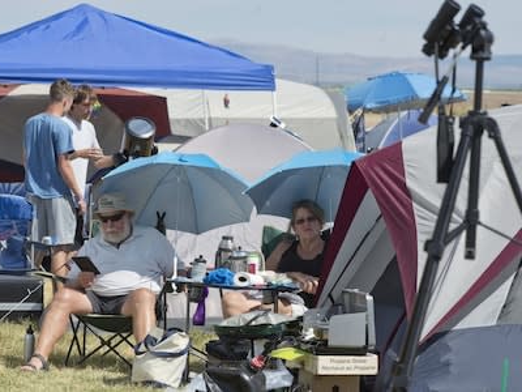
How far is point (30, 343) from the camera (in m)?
13.98
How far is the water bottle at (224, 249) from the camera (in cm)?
1416.4
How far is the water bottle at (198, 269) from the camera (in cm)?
1365.6
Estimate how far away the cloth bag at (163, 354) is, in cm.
1285.2
